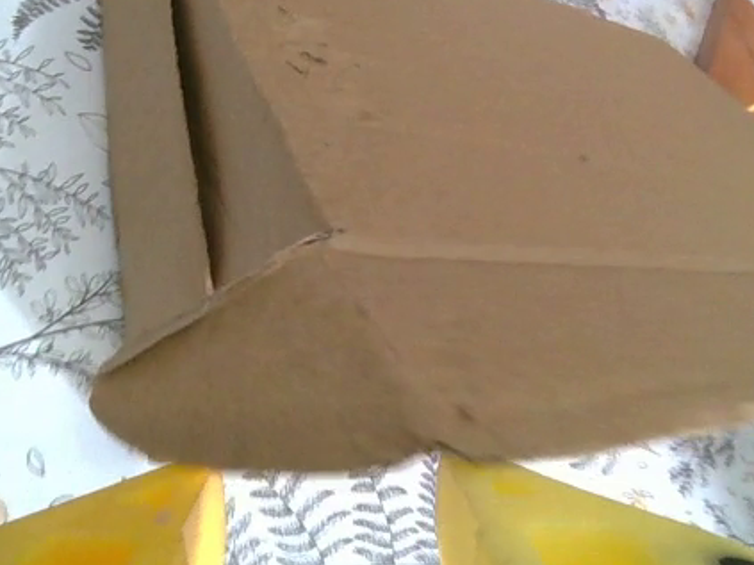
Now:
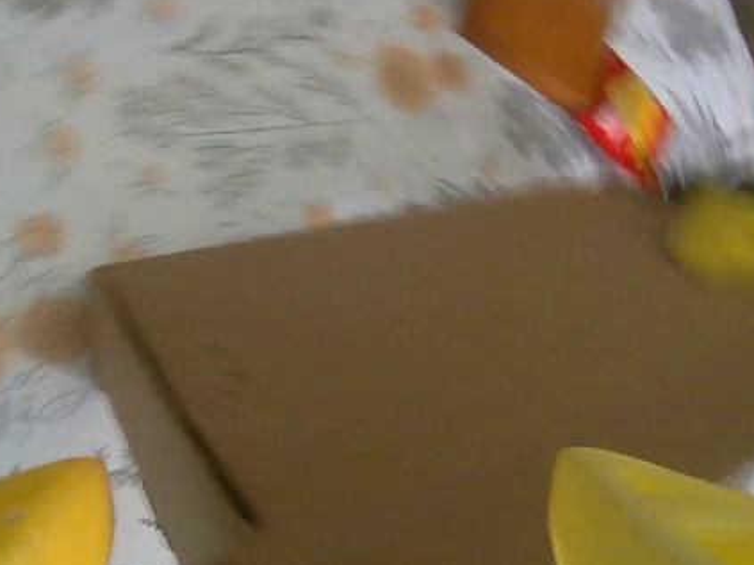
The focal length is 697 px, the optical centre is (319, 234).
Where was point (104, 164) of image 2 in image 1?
hidden
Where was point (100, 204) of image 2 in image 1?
hidden
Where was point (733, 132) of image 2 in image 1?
out of view
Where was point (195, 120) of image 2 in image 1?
hidden
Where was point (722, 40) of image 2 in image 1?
out of view
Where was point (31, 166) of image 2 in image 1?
hidden
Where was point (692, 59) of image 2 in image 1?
out of view
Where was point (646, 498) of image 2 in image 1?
on the gripper
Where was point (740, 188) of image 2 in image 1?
out of view
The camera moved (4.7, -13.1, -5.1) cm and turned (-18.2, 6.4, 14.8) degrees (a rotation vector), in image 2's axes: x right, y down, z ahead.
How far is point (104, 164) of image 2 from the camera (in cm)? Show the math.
Same point in image 1: hidden, so can't triangulate
Estimated depth: about 31.3 cm
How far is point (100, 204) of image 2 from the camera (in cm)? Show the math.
Same point in image 1: hidden, so can't triangulate
Estimated depth: about 30.7 cm
